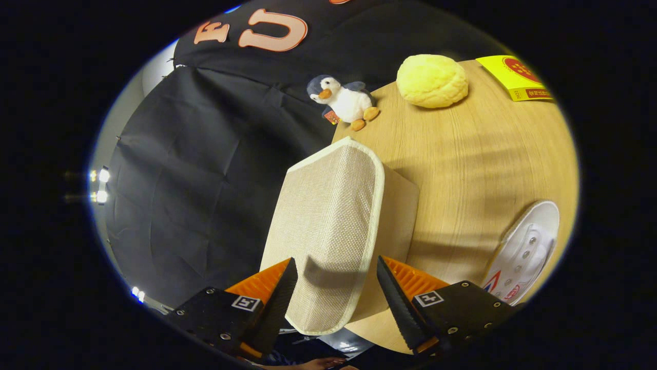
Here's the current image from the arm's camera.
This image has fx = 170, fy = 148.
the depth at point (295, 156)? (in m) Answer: Around 0.903 metres.
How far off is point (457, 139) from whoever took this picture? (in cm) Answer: Around 22.5 centimetres.
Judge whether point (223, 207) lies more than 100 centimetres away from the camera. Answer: No.
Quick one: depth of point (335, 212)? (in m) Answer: Around 0.148 metres.
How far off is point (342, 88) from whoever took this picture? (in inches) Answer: Around 14.8 inches.
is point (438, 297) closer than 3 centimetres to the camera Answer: No.
